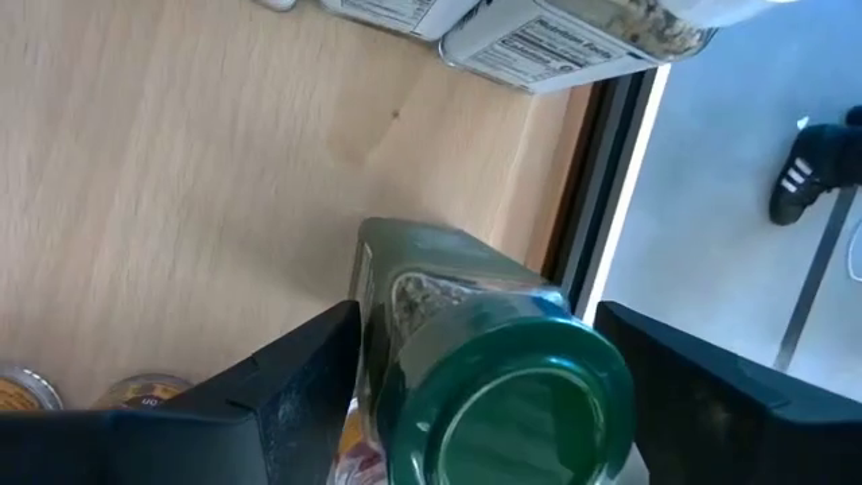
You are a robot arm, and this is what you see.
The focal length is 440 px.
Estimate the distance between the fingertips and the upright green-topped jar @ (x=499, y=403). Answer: Around 42 mm
